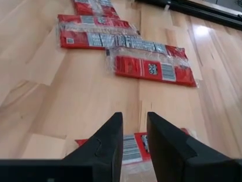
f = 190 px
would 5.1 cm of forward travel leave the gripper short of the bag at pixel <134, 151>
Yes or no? yes
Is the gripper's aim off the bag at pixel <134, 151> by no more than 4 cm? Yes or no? no
